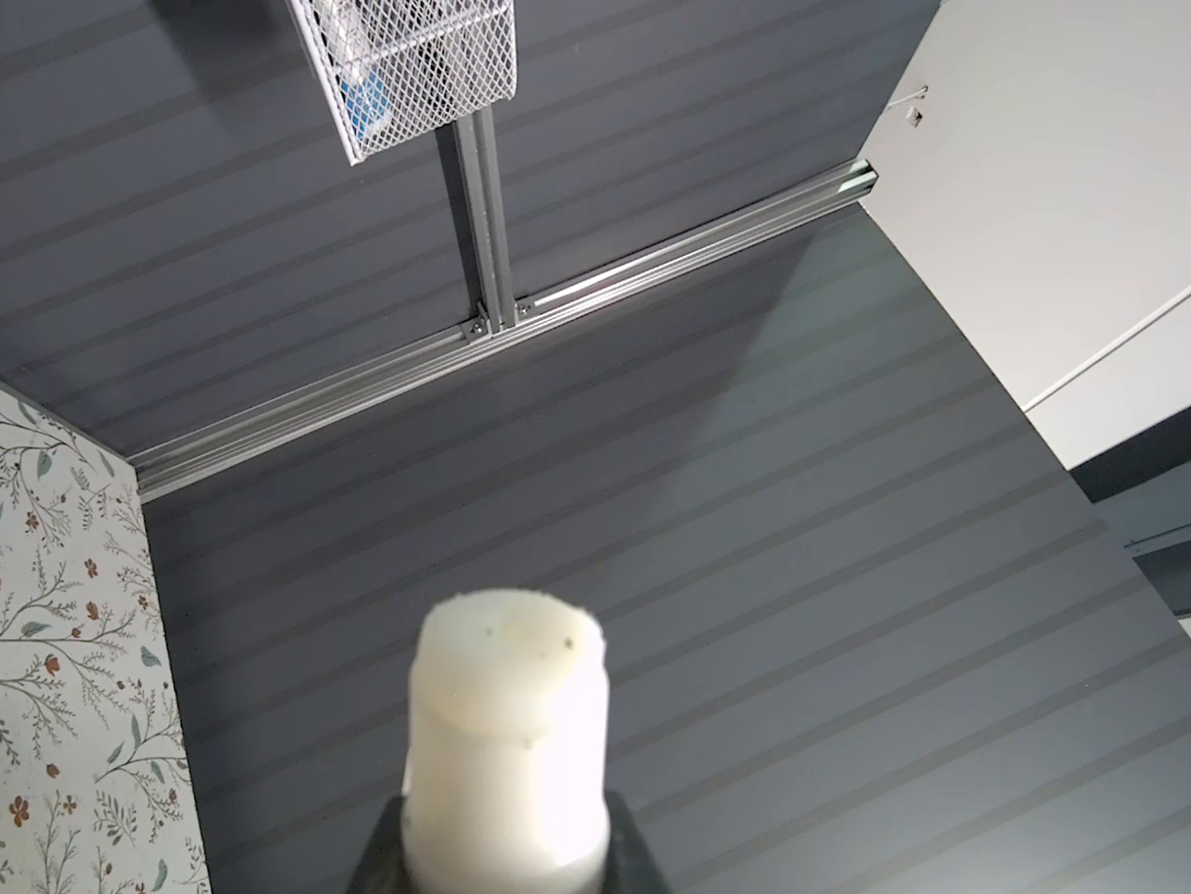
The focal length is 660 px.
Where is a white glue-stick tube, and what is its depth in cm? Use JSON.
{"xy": [505, 802], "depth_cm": 6.7}
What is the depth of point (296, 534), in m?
0.739
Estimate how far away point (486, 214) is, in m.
0.613
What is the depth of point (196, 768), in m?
0.666
